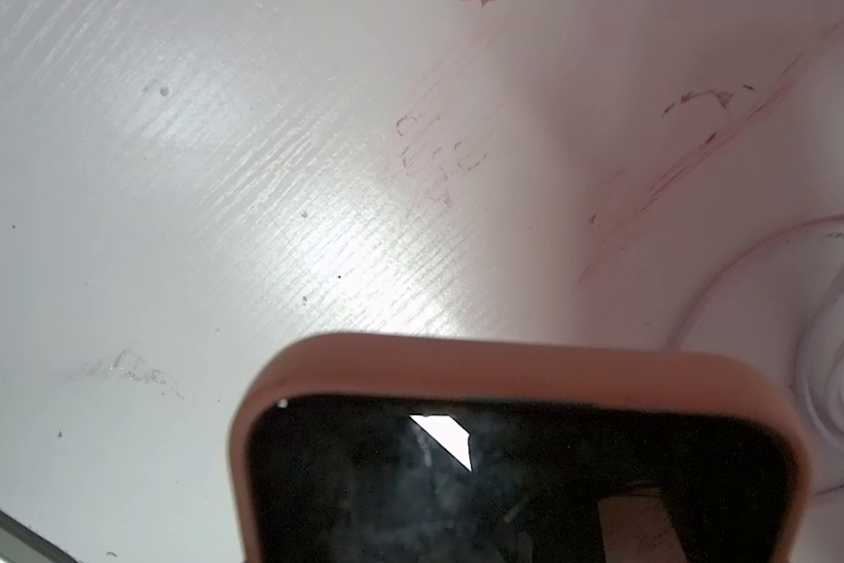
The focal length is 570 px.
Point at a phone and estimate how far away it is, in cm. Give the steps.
Pixel: (618, 498)
Edges: (245, 551), (788, 551)
Span in pixels = 788 - 245 = 543 px
Real span: about 8.0 cm
Distance from the camera = focal length * real span / span in pixels = 570 * 8.0 / 543 = 8.4 cm
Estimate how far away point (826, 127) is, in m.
0.179
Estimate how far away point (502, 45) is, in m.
0.170
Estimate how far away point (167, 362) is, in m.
0.214
